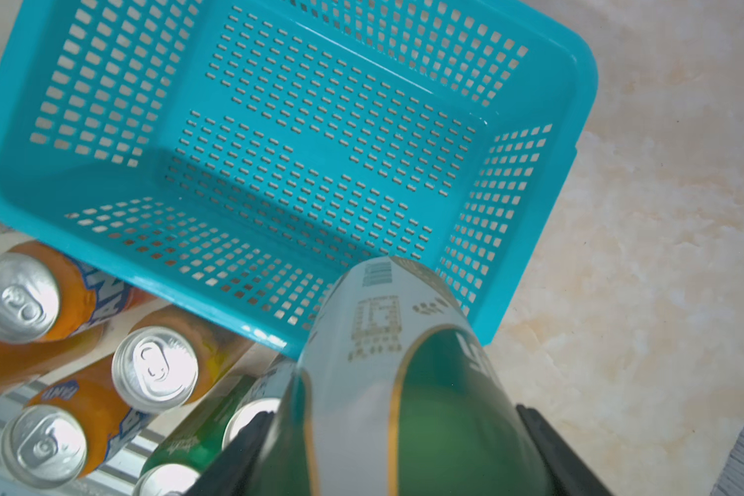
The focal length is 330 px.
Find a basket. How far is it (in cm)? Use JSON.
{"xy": [276, 102], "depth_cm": 31.3}
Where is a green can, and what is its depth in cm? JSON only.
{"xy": [398, 425], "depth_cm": 6.1}
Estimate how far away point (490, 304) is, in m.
0.227
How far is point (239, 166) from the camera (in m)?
0.315
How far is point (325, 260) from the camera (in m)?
0.322
